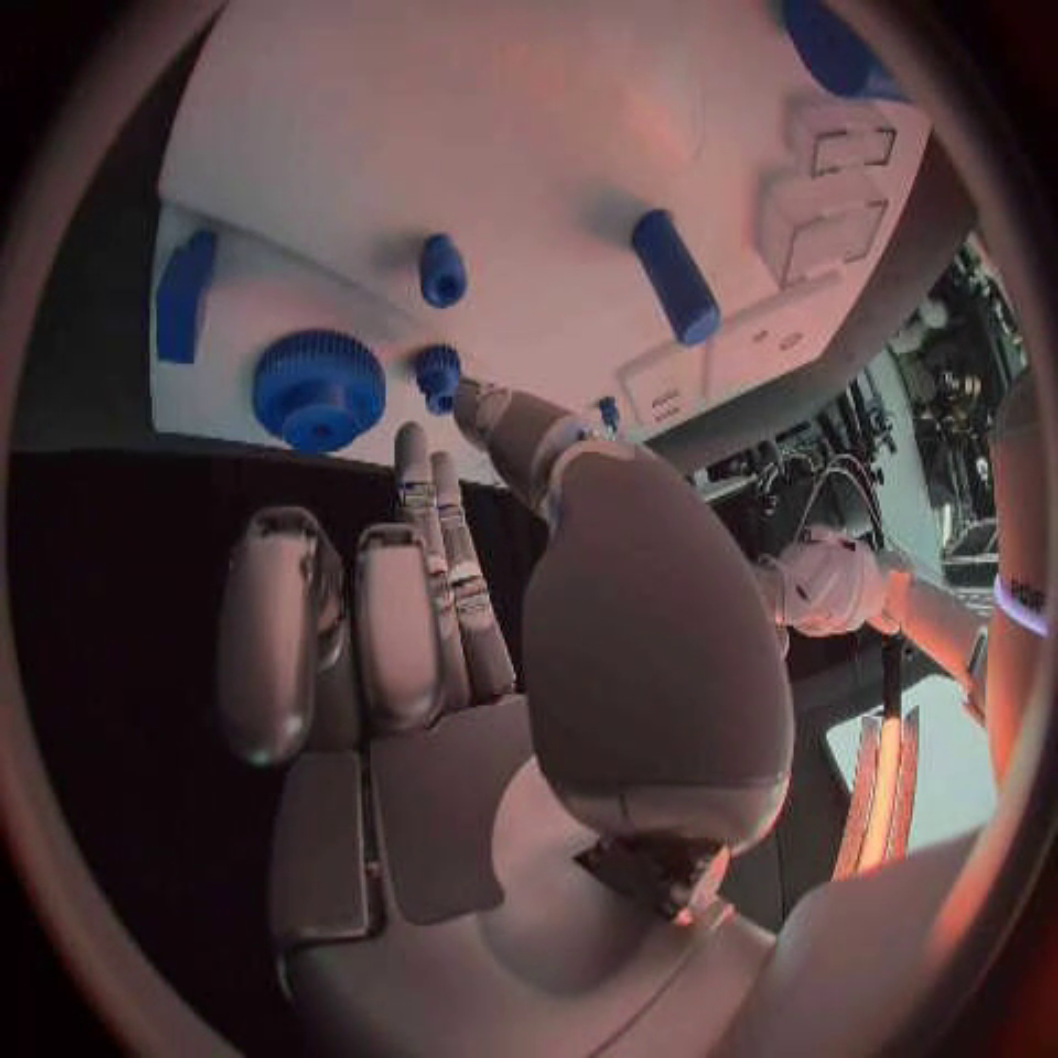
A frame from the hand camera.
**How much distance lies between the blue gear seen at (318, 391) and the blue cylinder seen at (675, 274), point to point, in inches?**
5.2 in

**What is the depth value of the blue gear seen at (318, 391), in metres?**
0.096 m

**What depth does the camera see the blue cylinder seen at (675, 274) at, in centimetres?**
7.2 cm

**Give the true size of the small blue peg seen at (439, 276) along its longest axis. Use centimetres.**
1.8 cm

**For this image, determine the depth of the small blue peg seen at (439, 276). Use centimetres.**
6.7 cm

